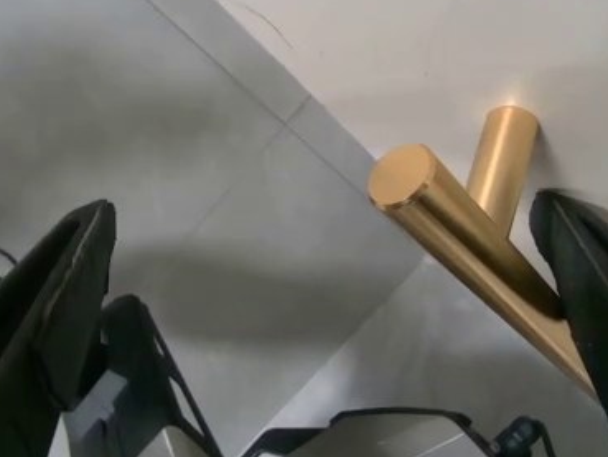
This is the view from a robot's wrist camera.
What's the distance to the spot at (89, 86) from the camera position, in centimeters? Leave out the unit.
51.6
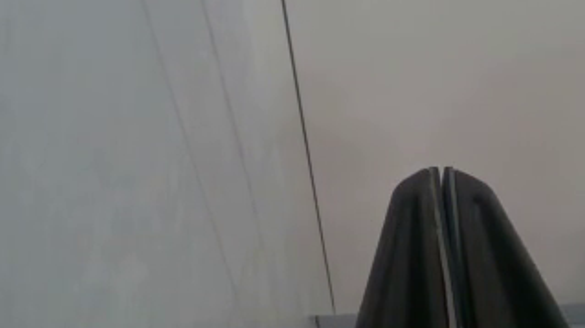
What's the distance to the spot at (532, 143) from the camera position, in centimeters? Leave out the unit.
64.4
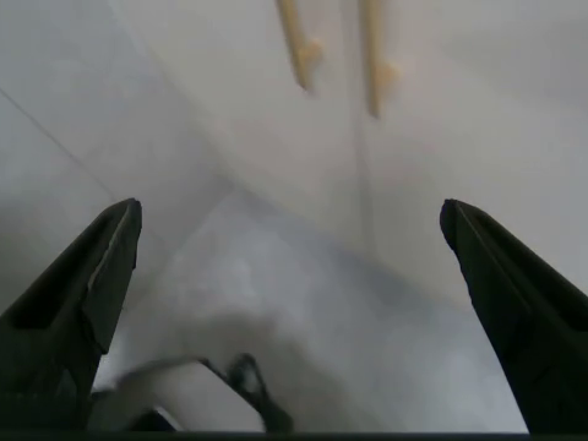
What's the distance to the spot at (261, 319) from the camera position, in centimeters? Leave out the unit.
89.7
